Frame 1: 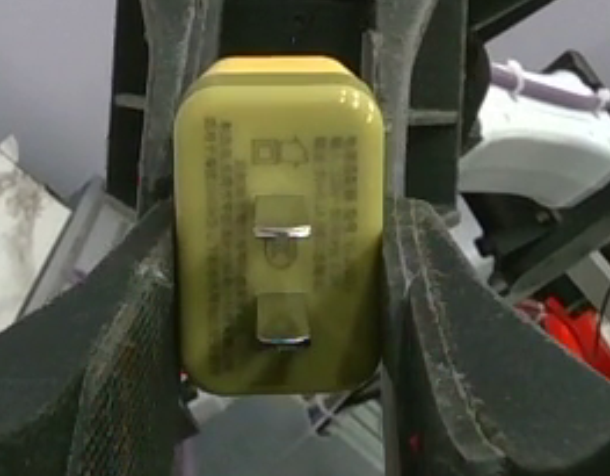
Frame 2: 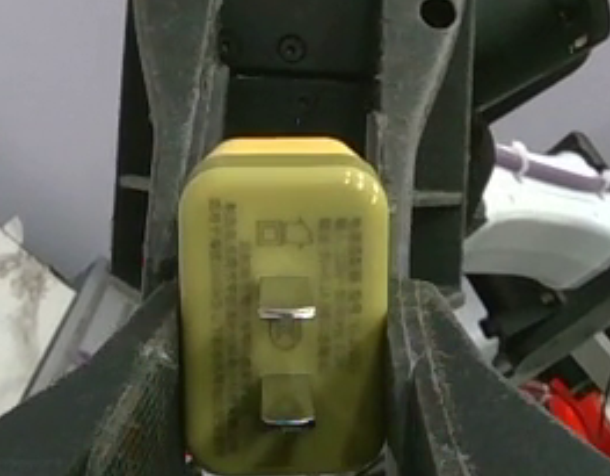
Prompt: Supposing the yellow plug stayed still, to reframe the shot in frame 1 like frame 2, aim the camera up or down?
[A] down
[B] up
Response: B

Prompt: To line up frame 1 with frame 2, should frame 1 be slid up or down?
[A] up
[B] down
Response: B

